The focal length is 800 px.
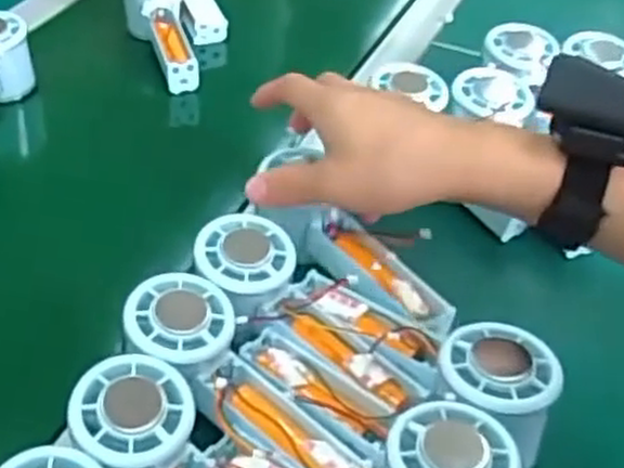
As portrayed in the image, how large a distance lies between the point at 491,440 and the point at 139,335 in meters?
0.174

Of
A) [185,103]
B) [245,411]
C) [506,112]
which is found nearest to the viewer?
[245,411]

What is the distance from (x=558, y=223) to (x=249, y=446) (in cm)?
19.2

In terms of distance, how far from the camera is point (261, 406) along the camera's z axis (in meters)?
0.416

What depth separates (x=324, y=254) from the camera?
514 mm

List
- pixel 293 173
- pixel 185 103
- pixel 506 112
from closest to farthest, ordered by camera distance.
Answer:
pixel 293 173 < pixel 506 112 < pixel 185 103

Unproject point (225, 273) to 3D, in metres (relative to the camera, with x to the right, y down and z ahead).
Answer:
(-0.049, 0.021, 0.445)

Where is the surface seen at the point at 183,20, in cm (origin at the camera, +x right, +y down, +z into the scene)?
(-12.6, -20.9, 76.0)

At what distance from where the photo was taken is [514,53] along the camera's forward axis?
650mm

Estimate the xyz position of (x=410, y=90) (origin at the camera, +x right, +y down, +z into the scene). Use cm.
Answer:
(7.1, -10.7, 60.2)

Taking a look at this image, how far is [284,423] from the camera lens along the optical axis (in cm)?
41.1

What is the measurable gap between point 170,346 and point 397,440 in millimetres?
117

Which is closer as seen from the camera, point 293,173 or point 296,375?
point 296,375

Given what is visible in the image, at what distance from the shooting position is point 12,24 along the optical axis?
630mm

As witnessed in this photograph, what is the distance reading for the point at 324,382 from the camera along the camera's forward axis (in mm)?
430

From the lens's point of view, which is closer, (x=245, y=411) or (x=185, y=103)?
(x=245, y=411)

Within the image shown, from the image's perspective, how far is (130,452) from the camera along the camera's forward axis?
0.363 metres

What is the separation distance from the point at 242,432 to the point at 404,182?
0.158 meters

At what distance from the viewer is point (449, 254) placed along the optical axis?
565 mm

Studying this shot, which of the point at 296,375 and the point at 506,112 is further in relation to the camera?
the point at 506,112

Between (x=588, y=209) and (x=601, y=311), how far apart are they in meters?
0.124

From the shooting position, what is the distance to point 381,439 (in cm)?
40.5

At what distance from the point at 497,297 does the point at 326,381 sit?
6.26 inches
